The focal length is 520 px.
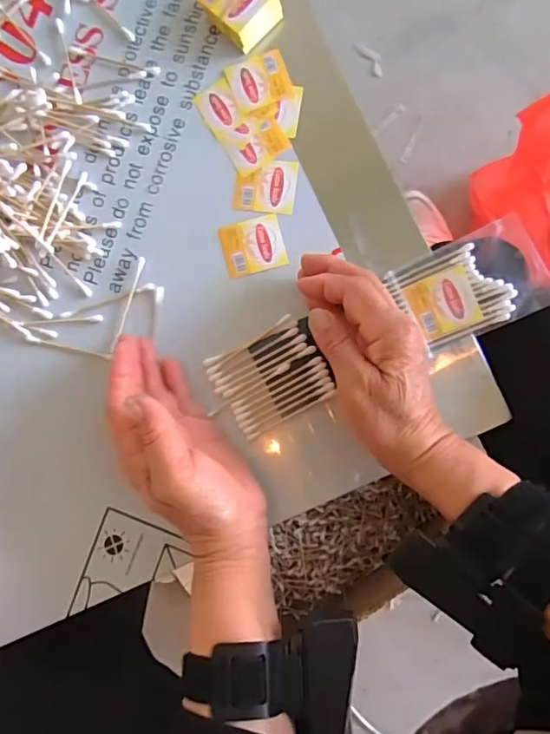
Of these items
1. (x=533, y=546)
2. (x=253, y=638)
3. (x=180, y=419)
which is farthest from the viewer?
(x=180, y=419)

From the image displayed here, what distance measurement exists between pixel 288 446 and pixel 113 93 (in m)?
0.298

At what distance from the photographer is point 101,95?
0.394 m

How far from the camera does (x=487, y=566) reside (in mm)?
277

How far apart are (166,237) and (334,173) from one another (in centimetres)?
13.3

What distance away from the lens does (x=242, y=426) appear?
1.210 ft

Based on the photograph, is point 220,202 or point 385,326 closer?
point 385,326

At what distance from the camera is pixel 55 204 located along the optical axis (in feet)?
1.253

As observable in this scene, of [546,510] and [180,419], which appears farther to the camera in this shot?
[180,419]

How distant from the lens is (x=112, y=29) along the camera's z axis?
395 millimetres

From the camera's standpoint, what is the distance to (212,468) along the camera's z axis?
30.3 cm

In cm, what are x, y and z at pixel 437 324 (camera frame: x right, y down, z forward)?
(11.3, -2.9, 35.7)

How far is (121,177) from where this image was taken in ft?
1.284

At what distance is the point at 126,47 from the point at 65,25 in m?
0.053

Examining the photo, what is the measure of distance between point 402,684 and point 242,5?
2.745ft

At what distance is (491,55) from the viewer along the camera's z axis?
83.0 centimetres

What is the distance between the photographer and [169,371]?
14.45 inches

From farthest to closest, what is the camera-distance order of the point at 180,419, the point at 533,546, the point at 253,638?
1. the point at 180,419
2. the point at 253,638
3. the point at 533,546

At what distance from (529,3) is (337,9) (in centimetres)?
30.3

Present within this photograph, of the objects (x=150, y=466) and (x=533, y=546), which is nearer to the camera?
(x=533, y=546)

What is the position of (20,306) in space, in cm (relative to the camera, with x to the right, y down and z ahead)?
(-18.9, -4.5, 38.3)

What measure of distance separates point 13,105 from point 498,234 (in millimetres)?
368

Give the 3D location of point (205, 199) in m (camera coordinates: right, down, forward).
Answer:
(-0.052, -0.125, 0.385)
